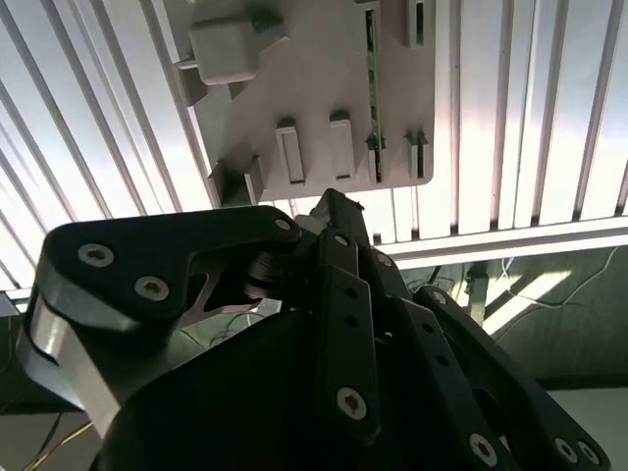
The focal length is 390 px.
Give a pixel on the ram, and its distance along the optical axis in mm. Answer: (372, 88), 316 millimeters
